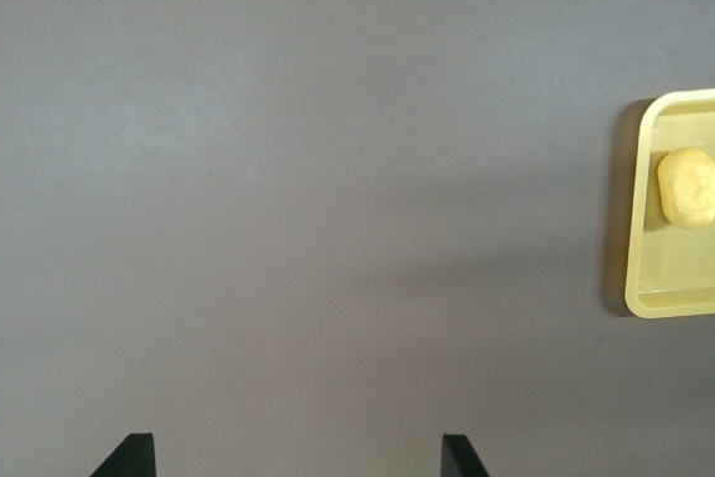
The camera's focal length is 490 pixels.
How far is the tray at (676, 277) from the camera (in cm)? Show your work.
Physical size ≈ 26.1 cm
Edge pixels: (677, 92), (677, 315)
Size in the image = 315 - 92 = 223 px
Distance = focal length * physical size / size in the image = 490 * 26.1 / 223 = 57.3 cm
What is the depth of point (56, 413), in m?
0.617
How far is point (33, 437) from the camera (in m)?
0.625
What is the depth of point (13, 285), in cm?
57.4
